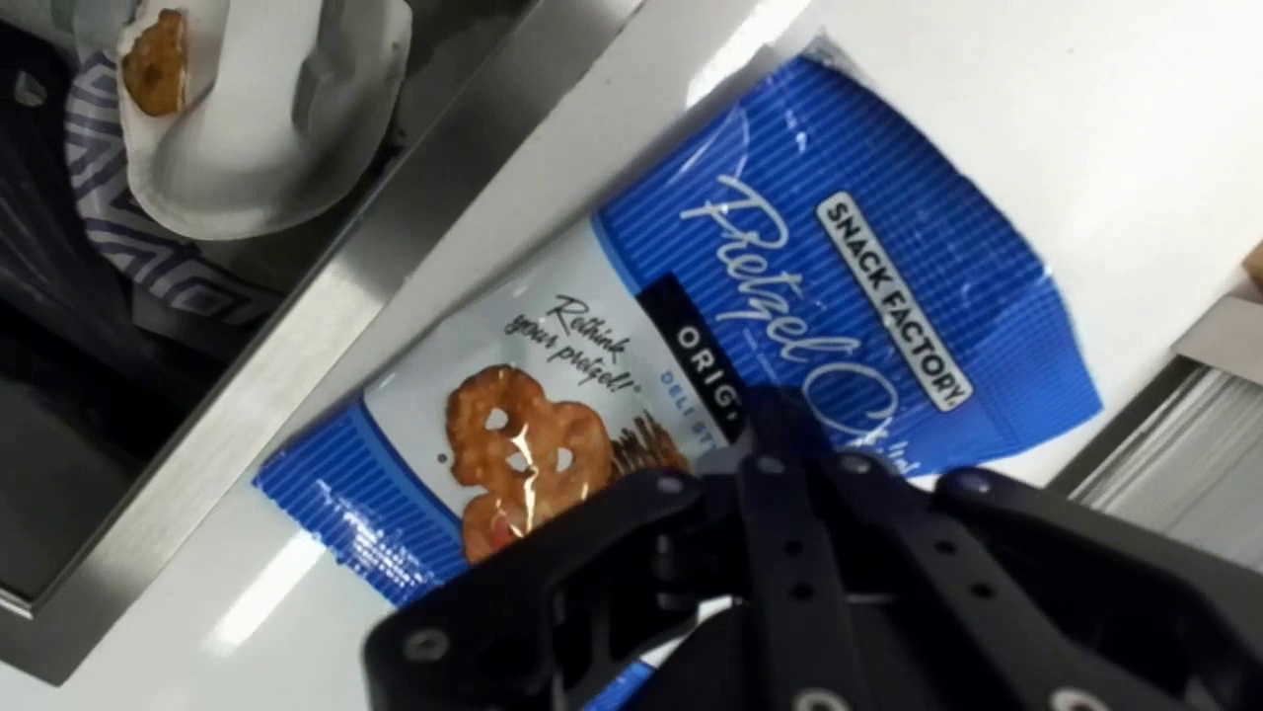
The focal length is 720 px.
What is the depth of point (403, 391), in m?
0.181
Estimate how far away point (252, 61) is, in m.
0.265
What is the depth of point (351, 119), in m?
0.321
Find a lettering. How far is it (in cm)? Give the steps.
Location: (893, 301)
Edges: (827, 198), (958, 405)
Size in the image = √((958 - 827)² + (405 - 198)²) = 245 px
True size ≈ 5.6 cm
Distance from the camera = focal length · true size / size in the image = 720 · 5.6 / 245 = 16.5 cm
